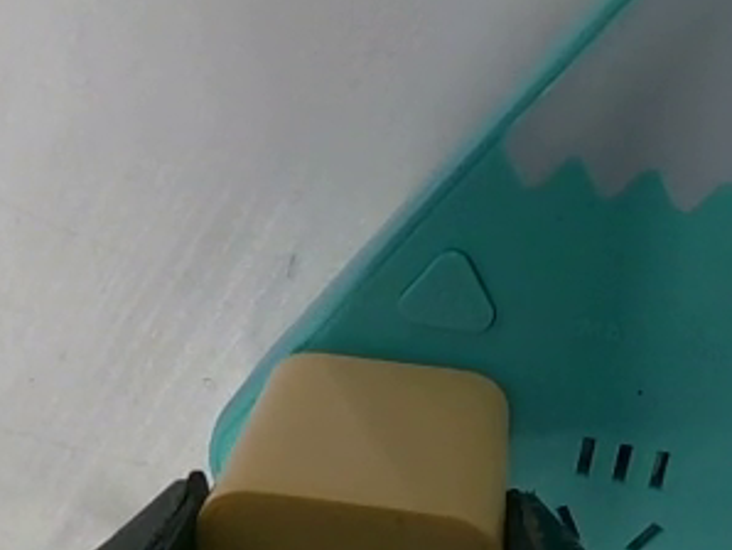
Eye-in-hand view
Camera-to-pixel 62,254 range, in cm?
21.3 cm
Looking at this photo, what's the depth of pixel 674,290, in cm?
15.0 cm
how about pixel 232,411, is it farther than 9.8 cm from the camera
yes
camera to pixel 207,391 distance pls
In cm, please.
21.0 cm
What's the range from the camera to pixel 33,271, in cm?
21.4 cm
